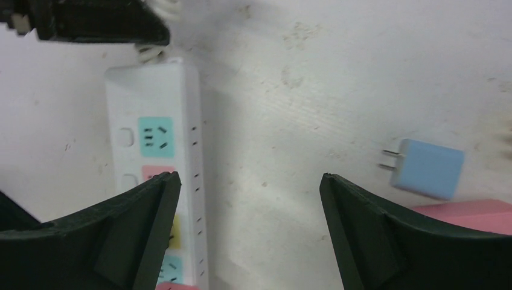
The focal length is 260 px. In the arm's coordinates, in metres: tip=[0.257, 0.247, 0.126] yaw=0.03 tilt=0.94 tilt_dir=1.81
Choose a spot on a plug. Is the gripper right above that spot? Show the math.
Plug: pixel (427, 168)
Spot straight below the gripper: (283, 167)
Offset right in the picture ≈ 0.122 m
Offset up in the picture ≈ 0.002 m
Picture right, in the arm's axes = (cos(yaw), sin(yaw)) = (cos(0.03), sin(0.03)) = (1.000, 0.030)
Picture up, in the arm's axes = (-sin(yaw), cos(yaw)) = (-0.030, 1.000)
Move = offset right * picture right + offset up * picture up = 0.122 * (1.000, 0.030) + 0.002 * (-0.030, 1.000) = (0.122, 0.006) m
Target = tip + move = (0.257, 0.247) + (0.122, 0.006) = (0.379, 0.253) m
Length of the move = sqrt(0.122^2 + 0.006^2) = 0.122 m
Lined up (within 0.02 m)? 0.122 >= 0.02, so no
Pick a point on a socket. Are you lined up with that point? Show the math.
Socket: pixel (155, 126)
Spot straight below the gripper: (283, 167)
Offset right in the picture ≈ -0.095 m
Offset up in the picture ≈ 0.037 m
Picture right, in the arm's axes = (cos(yaw), sin(yaw)) = (cos(0.03), sin(0.03)) = (1.000, 0.030)
Picture up, in the arm's axes = (-sin(yaw), cos(yaw)) = (-0.030, 1.000)
Move = offset right * picture right + offset up * picture up = -0.095 * (1.000, 0.030) + 0.037 * (-0.030, 1.000) = (-0.096, 0.034) m
Target = tip + move = (0.257, 0.247) + (-0.096, 0.034) = (0.161, 0.281) m
Length of the move = sqrt((-0.096)^2 + 0.034^2) = 0.102 m
Lined up (within 0.02 m)? 0.102 >= 0.02, so no
